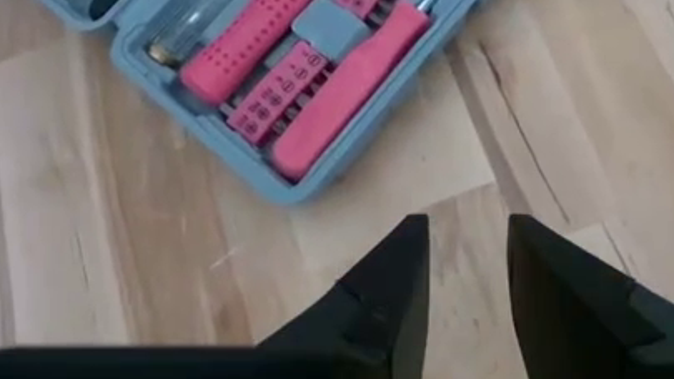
The sideways and vertical offset from the gripper's axis to the case at (x=298, y=7) is 64mm left and 27mm up.
The range from the camera to the case at (x=298, y=7) is 241mm.
